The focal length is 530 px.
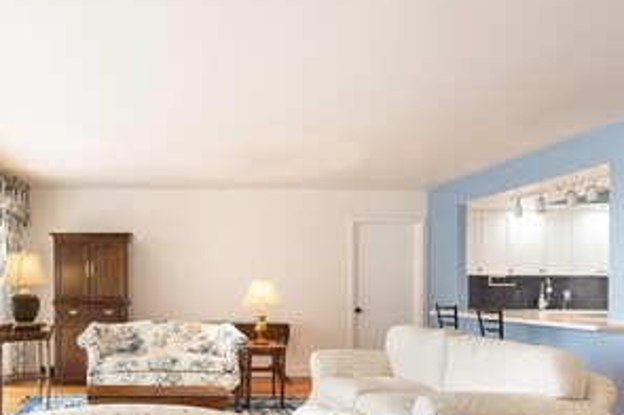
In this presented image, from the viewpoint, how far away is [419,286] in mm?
7599

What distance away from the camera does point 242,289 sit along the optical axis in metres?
6.90

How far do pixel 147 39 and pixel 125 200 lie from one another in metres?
4.18

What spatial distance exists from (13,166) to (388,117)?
3.74 metres

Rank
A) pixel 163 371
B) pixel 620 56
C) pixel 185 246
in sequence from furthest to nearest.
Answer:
1. pixel 185 246
2. pixel 163 371
3. pixel 620 56

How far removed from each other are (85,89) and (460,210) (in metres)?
5.09

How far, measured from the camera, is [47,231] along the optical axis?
632 cm

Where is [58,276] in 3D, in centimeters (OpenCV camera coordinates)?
(-305, 80, 585)

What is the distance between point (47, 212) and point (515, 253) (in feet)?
19.8

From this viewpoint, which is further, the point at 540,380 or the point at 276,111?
the point at 276,111

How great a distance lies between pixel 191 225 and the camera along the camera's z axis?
683cm

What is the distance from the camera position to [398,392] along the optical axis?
3.80 meters

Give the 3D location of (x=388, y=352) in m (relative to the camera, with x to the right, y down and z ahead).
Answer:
(0.58, 1.24, 4.70)

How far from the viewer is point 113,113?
3.87 meters

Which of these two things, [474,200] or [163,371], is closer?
[163,371]

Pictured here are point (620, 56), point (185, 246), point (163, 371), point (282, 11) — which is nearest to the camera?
point (282, 11)

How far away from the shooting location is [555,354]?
3161 mm

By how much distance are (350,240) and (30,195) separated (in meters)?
4.20

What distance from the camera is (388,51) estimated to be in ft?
10.8

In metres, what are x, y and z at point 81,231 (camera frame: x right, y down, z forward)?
(-2.95, 0.29, 6.37)

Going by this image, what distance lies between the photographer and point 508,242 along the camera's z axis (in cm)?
779

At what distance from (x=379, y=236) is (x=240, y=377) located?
3.22 metres

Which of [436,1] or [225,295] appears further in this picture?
[225,295]
